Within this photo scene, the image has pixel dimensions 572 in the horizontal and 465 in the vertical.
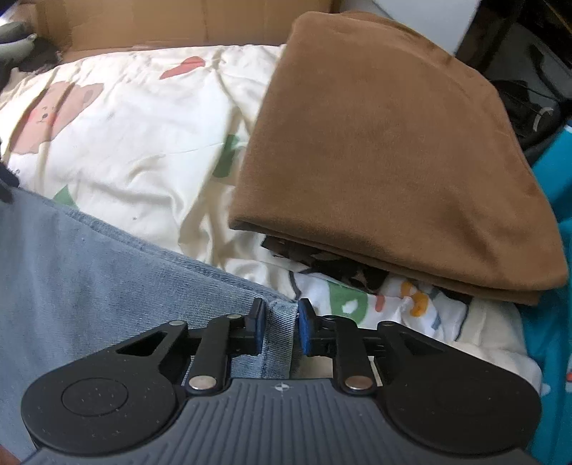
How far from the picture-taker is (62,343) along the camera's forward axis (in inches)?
5.08

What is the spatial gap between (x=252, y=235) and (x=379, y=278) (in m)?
0.10

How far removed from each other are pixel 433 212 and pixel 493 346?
14.9 centimetres

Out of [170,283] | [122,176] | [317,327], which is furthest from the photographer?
[122,176]

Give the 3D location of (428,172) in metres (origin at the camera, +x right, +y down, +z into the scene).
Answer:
(0.098, -0.050, 0.160)

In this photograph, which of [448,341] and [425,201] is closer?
[425,201]

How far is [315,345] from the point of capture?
9.3 centimetres

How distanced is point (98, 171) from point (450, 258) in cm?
31.3

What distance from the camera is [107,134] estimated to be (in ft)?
0.81

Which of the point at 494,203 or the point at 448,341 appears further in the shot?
the point at 448,341

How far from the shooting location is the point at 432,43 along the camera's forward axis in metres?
0.24

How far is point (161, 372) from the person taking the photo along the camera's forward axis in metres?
0.06

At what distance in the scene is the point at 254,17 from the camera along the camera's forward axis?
32.0 cm

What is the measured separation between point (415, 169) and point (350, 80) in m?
0.08

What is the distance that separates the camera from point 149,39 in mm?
401

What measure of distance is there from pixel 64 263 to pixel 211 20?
18.07 inches

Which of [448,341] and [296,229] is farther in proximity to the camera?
[448,341]

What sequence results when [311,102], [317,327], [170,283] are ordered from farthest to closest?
[311,102] → [170,283] → [317,327]

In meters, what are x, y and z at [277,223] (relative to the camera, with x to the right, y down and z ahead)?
(-0.004, -0.013, 0.156)

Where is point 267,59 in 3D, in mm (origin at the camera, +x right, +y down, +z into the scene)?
(-24, -268, 322)

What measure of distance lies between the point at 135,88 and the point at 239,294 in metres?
0.35

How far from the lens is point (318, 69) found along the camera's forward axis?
175 mm

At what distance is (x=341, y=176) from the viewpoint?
0.16m
